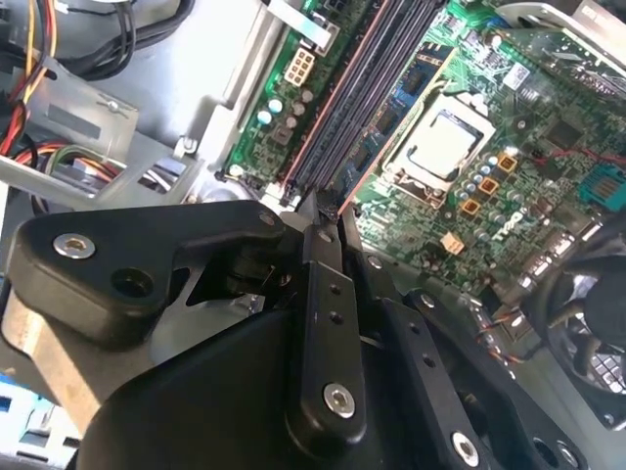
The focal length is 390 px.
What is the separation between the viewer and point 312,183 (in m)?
0.260

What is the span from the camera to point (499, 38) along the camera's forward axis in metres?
0.215

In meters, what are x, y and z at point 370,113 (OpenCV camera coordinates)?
(0.036, -0.075, 0.240)

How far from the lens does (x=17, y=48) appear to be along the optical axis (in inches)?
7.98

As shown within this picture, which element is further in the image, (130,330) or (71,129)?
(71,129)

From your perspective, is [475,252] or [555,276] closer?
[555,276]

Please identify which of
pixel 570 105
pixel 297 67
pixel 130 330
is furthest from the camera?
pixel 570 105

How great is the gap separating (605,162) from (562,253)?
2.77 inches

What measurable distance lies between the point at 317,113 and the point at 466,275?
0.178 metres

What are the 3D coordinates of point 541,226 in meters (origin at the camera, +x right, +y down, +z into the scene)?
(0.173, -0.006, 0.289)

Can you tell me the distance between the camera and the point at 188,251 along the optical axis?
0.284 ft

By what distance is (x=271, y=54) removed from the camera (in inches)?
9.33

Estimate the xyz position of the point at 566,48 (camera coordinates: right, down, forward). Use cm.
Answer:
(11.6, -8.5, 17.4)

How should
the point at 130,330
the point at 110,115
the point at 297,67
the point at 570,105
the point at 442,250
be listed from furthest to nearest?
the point at 442,250, the point at 570,105, the point at 297,67, the point at 110,115, the point at 130,330

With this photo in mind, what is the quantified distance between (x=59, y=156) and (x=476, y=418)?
9.12 inches

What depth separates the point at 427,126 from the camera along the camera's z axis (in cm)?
24.6

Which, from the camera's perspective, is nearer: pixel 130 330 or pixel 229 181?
pixel 130 330

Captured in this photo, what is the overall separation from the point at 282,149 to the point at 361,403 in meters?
0.210

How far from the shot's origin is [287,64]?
226 millimetres

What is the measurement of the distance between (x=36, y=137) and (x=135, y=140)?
52mm

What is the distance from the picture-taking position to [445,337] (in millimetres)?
103

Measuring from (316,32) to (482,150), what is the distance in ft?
0.440

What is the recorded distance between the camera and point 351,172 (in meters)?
0.158
